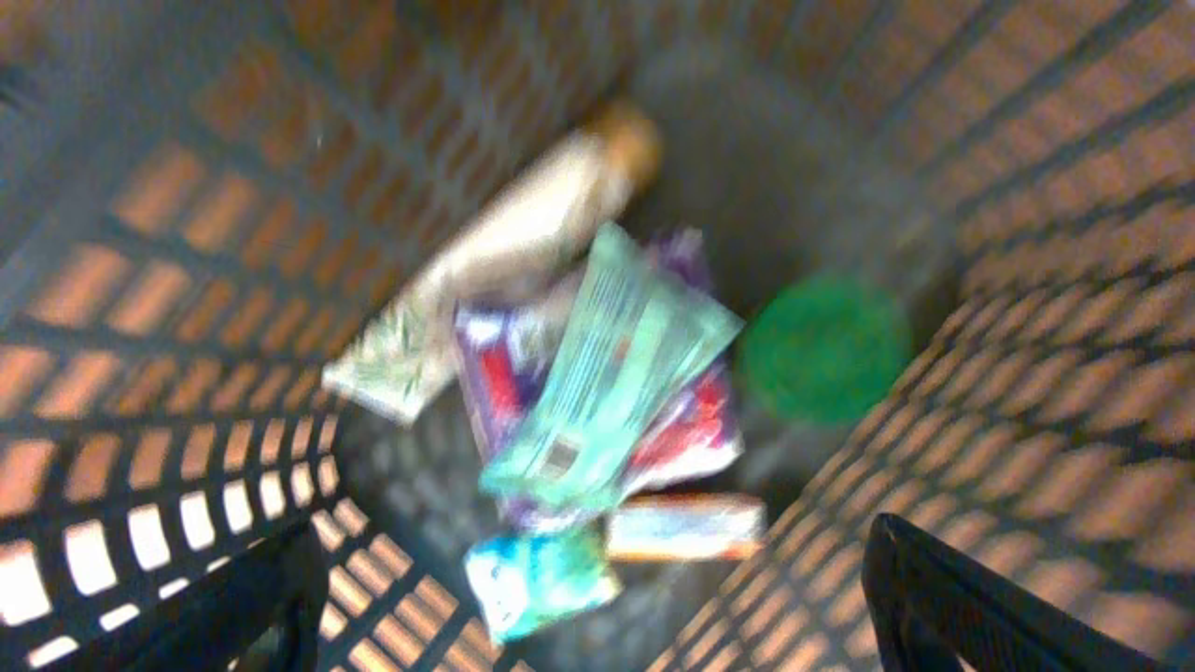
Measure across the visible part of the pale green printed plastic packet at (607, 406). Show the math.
Actual span: about 11.4 cm
Opposite edges: (561, 504), (670, 277)
Span in the image = sqrt((670 - 561)^2 + (504 - 277)^2) = 252 px
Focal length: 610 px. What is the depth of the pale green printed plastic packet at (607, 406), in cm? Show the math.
Depth = focal length * actual span / span in the image = 610 * 11.4 / 252 = 27.6 cm
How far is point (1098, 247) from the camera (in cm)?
24.7
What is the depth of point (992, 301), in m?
0.302
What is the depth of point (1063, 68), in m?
0.225
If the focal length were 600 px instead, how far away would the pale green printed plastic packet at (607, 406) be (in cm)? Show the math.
Depth = focal length * actual span / span in the image = 600 * 11.4 / 252 = 27.1 cm
